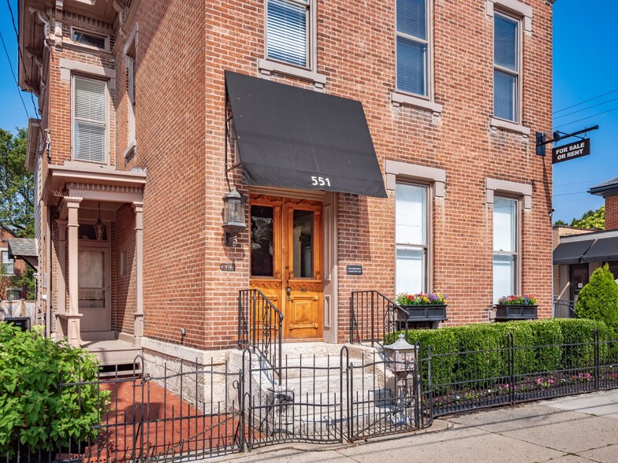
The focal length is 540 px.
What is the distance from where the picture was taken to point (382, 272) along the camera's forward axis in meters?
9.82

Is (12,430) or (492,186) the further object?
(492,186)

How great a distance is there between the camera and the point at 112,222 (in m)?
14.2

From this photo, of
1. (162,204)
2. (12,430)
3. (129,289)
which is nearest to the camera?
(12,430)

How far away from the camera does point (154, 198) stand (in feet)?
35.6

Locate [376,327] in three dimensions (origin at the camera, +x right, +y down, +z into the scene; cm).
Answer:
(121, 173, 961)

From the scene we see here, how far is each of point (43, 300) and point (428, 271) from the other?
1073 cm

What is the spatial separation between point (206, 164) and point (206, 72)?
4.74 feet

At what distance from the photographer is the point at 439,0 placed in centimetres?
1099

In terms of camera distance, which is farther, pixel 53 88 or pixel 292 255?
pixel 53 88

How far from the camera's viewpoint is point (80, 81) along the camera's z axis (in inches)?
554

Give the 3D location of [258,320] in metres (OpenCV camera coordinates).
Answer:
(-0.76, 1.34, 8.00)

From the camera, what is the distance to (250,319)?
8.31 metres

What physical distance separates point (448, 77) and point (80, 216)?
9.66m

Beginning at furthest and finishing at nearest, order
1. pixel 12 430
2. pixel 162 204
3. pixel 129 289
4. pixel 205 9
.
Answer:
pixel 129 289
pixel 162 204
pixel 205 9
pixel 12 430

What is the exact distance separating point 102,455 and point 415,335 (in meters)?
4.61

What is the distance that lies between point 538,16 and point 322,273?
842 centimetres

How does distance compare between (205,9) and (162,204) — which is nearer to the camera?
(205,9)

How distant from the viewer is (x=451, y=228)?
10781 millimetres

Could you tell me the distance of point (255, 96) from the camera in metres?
8.38

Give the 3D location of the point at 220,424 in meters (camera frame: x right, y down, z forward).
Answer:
(-1.07, 2.32, 6.45)

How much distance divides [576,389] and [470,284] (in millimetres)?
2700

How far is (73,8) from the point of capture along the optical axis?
538 inches
